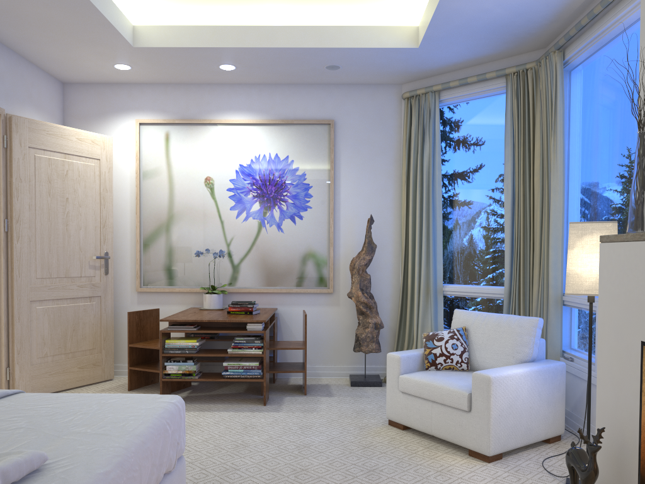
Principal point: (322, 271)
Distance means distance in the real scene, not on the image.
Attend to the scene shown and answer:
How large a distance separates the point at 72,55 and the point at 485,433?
378 cm

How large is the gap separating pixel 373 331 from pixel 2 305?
8.90ft

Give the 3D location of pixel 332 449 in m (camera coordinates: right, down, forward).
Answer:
(0.05, 0.96, 3.03)

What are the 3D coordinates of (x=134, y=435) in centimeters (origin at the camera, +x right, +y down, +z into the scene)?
(-57, 50, 169)

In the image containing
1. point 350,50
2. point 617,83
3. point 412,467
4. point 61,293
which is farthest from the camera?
point 61,293

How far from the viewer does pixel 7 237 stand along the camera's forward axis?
391 cm

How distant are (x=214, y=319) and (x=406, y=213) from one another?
183cm

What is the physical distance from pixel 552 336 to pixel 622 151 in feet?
4.03

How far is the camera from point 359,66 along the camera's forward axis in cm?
428

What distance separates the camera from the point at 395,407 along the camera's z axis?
3387mm

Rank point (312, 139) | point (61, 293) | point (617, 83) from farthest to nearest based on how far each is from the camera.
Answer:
point (312, 139), point (61, 293), point (617, 83)

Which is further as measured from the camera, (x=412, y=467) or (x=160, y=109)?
(x=160, y=109)

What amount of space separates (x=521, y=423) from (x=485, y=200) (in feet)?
6.27

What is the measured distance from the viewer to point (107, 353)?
460 cm

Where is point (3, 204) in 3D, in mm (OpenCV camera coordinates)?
(-2214, -468, 3871)

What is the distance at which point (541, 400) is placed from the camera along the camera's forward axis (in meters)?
3.05

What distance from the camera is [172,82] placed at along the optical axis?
15.4 ft

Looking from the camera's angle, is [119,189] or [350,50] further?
[119,189]

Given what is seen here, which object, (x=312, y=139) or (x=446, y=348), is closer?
(x=446, y=348)

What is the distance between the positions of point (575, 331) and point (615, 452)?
5.15ft

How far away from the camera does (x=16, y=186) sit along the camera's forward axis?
3.92m

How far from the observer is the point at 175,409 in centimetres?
206

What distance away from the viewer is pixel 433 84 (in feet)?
14.8
